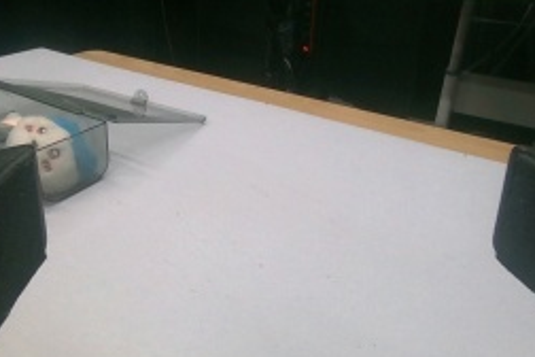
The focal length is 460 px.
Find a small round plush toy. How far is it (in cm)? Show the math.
Pixel: (52, 134)
Opposite edges: (28, 117), (80, 184)
Size in pixels = sqrt((80 - 28)**2 + (184 - 117)**2) = 85 px
Physical size ~ 6.3 cm
Depth = focal length * physical size / size in pixels = 460 * 6.3 / 85 = 34.1 cm
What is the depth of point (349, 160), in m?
0.379
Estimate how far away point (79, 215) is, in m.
0.305
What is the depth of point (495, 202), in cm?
32.3
